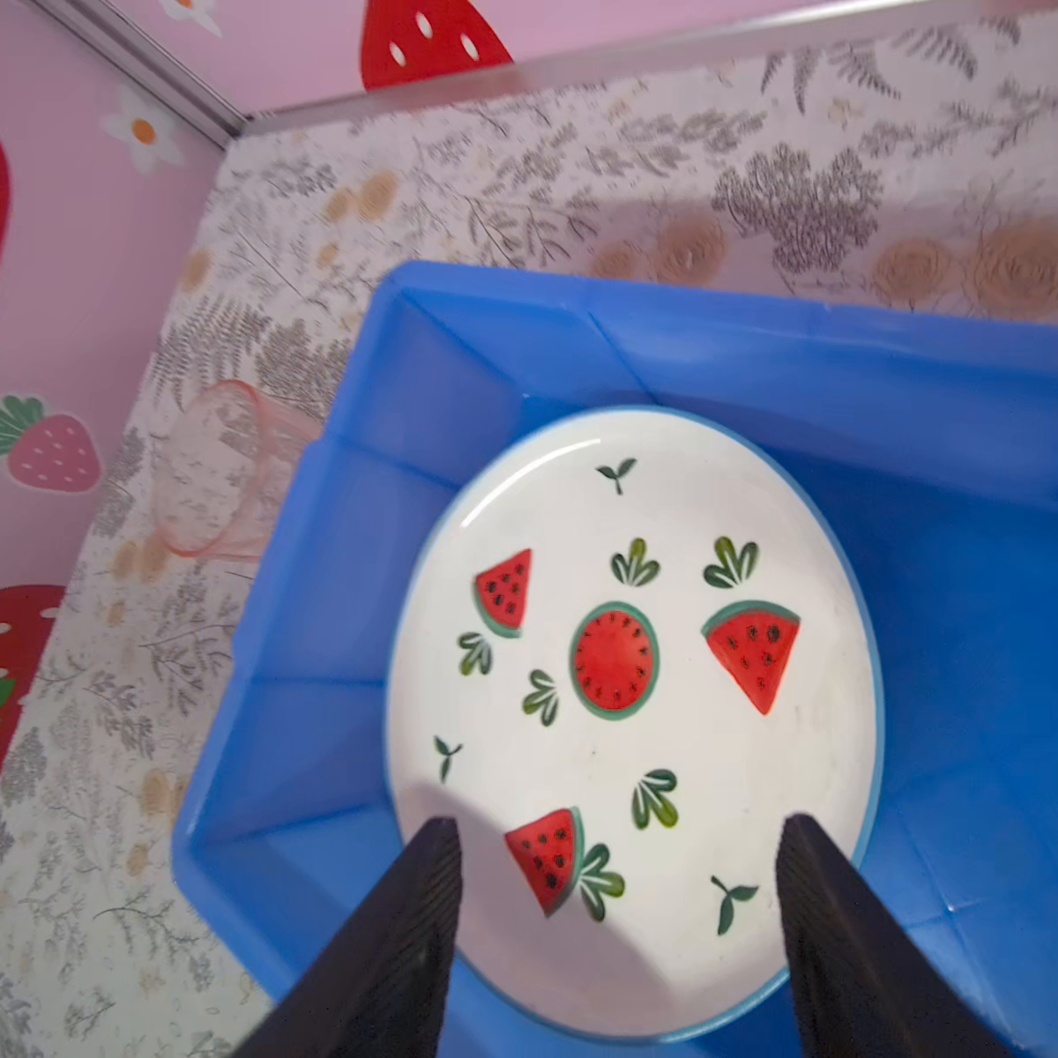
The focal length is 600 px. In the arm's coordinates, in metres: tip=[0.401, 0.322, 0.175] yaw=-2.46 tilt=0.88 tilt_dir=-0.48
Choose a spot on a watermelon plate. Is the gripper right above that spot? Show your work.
Watermelon plate: pixel (608, 659)
Spot straight below the gripper: (766, 784)
Error right in the image ≈ -0.059 m
Error up in the image ≈ 0.040 m
Image right, in the arm's axes = (cos(yaw), sin(yaw)) = (cos(-2.46), sin(-2.46)) = (-0.777, -0.630)
Image up, in the arm's axes = (-sin(yaw), cos(yaw)) = (0.630, -0.777)
Move = error right × image right + error up × image up = -0.059 × (-0.777, -0.630) + 0.040 × (0.630, -0.777) = (0.071, 0.006) m
Goal = tip + move = (0.401, 0.322) + (0.071, 0.006) = (0.472, 0.328) m
Length of the move = √(0.071² + 0.006²) = 0.071 m
Lined up (within 0.02 m)? 0.071 ≥ 0.02, so no
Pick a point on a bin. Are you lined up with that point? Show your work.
Bin: pixel (789, 368)
Spot straight below the gripper: (766, 784)
Error right in the image ≈ 0.025 m
Error up in the image ≈ 0.115 m
Image right, in the arm's axes = (cos(yaw), sin(yaw)) = (cos(-2.46), sin(-2.46)) = (-0.777, -0.630)
Image up, in the arm's axes = (-sin(yaw), cos(yaw)) = (0.630, -0.777)
Move = error right × image right + error up × image up = 0.025 × (-0.777, -0.630) + 0.115 × (0.630, -0.777) = (0.053, -0.105) m
Goal = tip + move = (0.401, 0.322) + (0.053, -0.105) = (0.454, 0.217) m
Length of the move = √(0.053² + (-0.105)²) = 0.118 m
Lined up (within 0.02 m)? 0.118 ≥ 0.02, so no
